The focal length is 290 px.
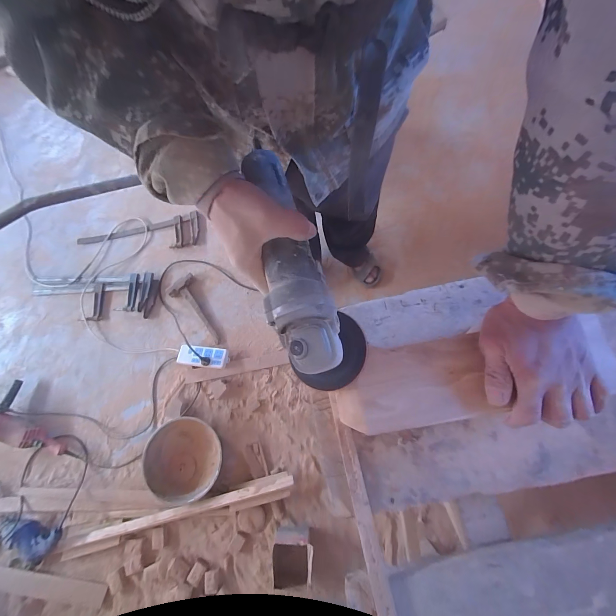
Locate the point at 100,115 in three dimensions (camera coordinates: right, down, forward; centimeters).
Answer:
(-19.0, -17.7, 26.7)

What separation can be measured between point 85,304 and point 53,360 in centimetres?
25.8

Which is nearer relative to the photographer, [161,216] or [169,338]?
[169,338]

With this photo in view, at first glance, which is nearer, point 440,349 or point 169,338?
point 440,349

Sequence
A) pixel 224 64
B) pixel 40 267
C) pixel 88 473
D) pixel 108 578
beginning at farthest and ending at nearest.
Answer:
pixel 40 267 → pixel 88 473 → pixel 108 578 → pixel 224 64

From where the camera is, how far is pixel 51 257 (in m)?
1.346

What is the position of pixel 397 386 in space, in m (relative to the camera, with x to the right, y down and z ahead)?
(0.103, 0.091, 0.337)

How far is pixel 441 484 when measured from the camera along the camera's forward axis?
408mm

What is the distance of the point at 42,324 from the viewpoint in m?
1.263

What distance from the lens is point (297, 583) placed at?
841 millimetres

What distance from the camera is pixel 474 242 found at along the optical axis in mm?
1140

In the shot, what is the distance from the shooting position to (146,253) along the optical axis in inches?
51.68

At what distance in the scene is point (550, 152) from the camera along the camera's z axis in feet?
0.709

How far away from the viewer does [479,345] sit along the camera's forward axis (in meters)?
0.327

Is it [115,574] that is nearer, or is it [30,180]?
[115,574]

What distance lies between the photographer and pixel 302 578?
33.30 inches

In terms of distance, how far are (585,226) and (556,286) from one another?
0.198ft

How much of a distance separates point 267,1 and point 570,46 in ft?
0.639

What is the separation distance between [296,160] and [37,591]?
154.7 centimetres

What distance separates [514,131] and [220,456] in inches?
68.99

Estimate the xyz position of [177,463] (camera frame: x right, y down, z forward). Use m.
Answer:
(-0.470, 0.561, 1.051)

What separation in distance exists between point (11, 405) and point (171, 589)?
0.892m

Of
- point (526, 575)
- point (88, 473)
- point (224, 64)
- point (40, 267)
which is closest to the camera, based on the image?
point (224, 64)
